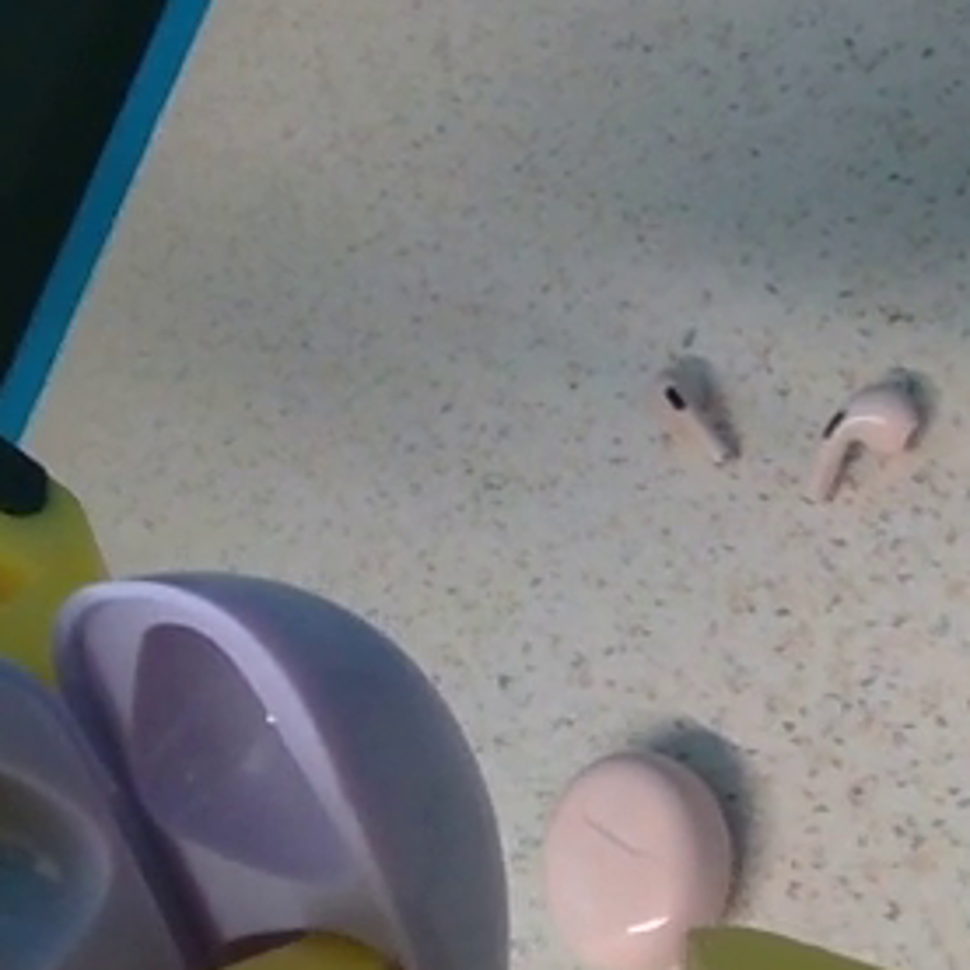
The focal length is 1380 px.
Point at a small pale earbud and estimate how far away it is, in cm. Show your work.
Pixel: (880, 418)
Endpoints: (818, 460), (920, 399)
Apparent size = √((920 − 818)² + (460 − 399)²) = 119 px
Real size ≈ 2.6 cm
Distance = focal length × real size ÷ apparent size = 1380 × 2.6 ÷ 119 = 30.2 cm
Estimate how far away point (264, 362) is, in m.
0.520
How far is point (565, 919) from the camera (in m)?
0.310
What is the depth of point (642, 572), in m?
0.351
